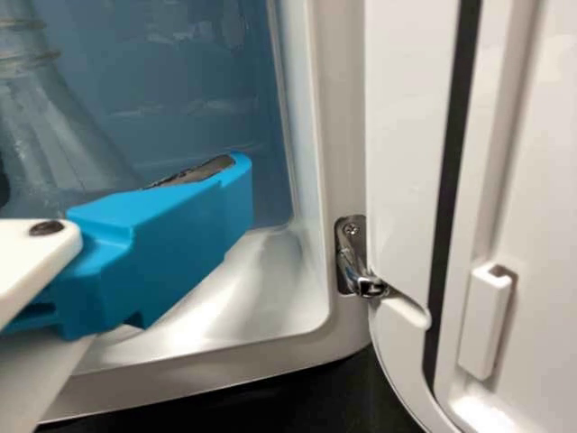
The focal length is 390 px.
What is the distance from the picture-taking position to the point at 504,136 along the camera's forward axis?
0.246ft

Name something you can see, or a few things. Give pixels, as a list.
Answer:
- door hinge [356,262]
